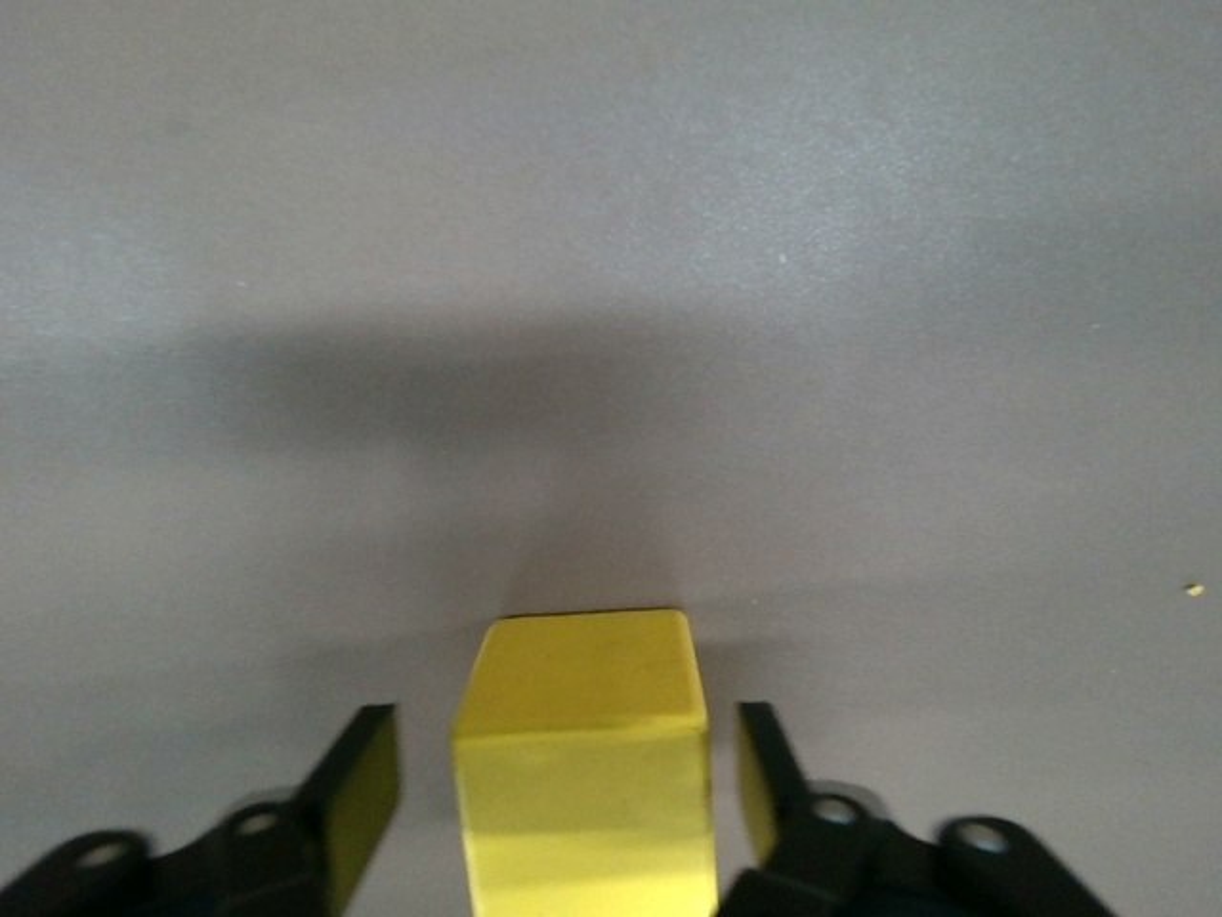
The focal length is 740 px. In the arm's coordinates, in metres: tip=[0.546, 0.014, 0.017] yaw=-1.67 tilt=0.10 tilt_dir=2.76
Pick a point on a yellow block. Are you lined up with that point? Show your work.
Yellow block: pixel (583, 721)
Going straight down, the gripper lands at: (567, 730)
Offset right in the image ≈ 0.006 m
Offset up in the image ≈ 0.015 m
Image right, in the arm's axes = (cos(yaw), sin(yaw)) = (cos(-1.67), sin(-1.67)) = (-0.099, -0.995)
Image up, in the arm's axes = (-sin(yaw), cos(yaw)) = (0.995, -0.099)
Move = offset right × image right + offset up × image up = 0.006 × (-0.099, -0.995) + 0.015 × (0.995, -0.099) = (0.014, -0.007) m
Goal = tip + move = (0.546, 0.014) + (0.014, -0.007) = (0.560, 0.007) m
Length of the move = √(0.014² + (-0.007)²) = 0.016 m
Lined up (within 0.02 m)? 0.016 < 0.02, so yes
